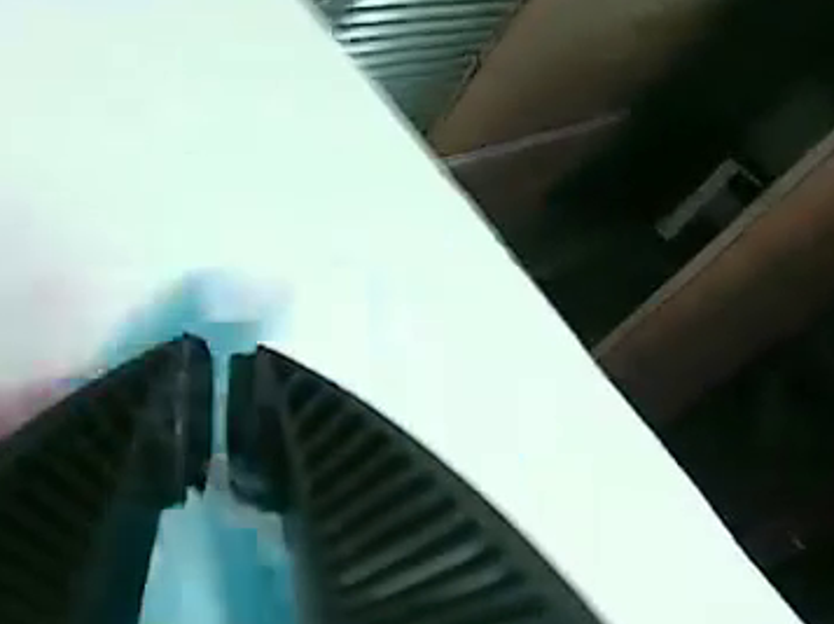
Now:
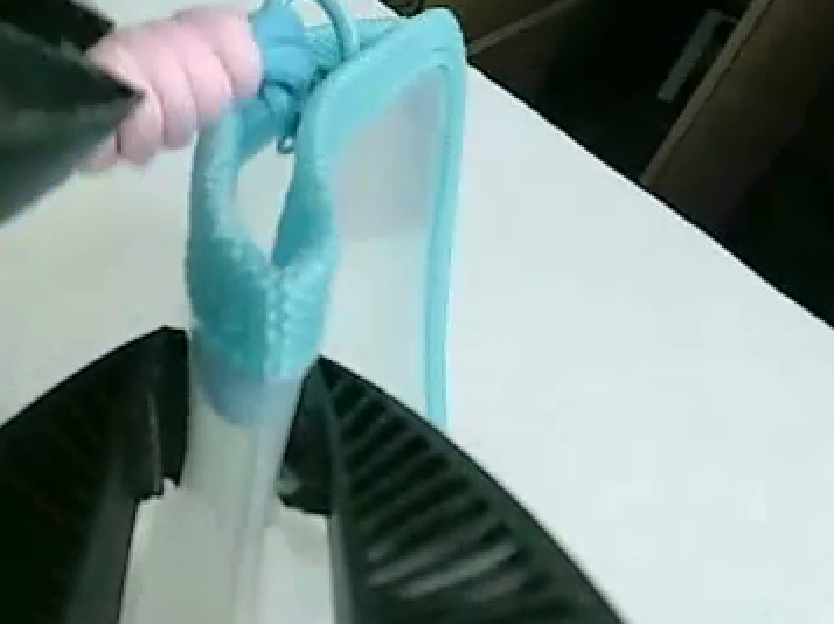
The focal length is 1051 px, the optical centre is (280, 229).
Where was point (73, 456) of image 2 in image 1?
on the gripper
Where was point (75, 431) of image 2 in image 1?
on the gripper
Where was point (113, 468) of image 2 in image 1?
on the gripper
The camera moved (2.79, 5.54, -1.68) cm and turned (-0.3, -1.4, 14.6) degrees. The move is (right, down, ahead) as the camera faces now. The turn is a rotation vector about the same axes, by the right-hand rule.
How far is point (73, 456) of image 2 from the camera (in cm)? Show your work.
Same point in image 1: it moves with the camera, so can't triangulate
Depth by eye: about 11.4 cm
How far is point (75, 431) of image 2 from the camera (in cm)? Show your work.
Same point in image 1: it moves with the camera, so can't triangulate
Depth by eye: about 11.9 cm
